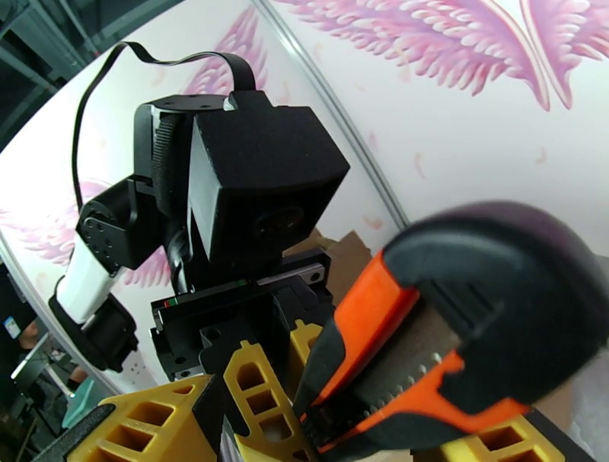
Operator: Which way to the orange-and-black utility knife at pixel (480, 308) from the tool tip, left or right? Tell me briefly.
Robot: My answer: right.
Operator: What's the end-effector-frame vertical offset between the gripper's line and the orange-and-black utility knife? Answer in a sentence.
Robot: Moving 58mm up aligns it.
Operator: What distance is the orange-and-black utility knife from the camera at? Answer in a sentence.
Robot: It's roughly 38mm from the lens.
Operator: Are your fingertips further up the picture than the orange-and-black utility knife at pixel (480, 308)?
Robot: No.
